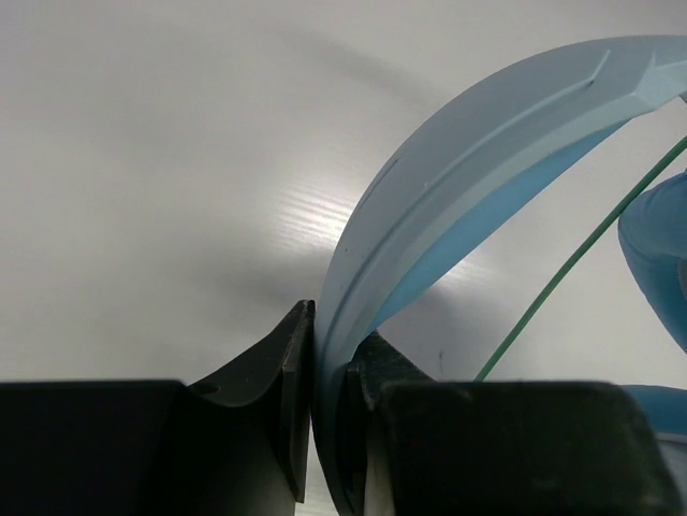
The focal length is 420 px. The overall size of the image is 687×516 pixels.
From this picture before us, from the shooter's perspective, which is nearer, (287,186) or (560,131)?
(560,131)

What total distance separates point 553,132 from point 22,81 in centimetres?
25.0

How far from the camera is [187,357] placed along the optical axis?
0.218 meters

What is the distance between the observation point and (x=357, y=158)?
0.265 metres

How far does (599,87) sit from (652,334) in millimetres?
323

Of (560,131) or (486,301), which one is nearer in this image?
(560,131)

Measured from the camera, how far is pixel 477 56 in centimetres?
30.7

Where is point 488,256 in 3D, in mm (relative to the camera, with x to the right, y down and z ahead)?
(97, -5, 286)

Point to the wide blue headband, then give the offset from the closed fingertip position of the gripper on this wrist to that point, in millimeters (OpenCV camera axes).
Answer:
(461, 161), offset (29, -37, -65)

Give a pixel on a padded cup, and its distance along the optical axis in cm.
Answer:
(660, 258), 15.0 cm

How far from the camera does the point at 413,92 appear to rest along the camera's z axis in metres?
0.285

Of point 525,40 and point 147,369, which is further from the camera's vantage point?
point 525,40

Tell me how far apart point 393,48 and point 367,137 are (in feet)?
0.227

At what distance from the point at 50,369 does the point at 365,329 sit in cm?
18.2

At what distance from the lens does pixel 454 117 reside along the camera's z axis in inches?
3.77

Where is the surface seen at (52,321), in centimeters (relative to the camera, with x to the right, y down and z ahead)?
(-14.2, 2.8, 20.0)

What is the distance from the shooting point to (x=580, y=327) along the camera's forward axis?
0.997 feet

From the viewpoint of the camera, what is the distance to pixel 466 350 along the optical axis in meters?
0.271

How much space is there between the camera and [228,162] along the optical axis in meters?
0.238
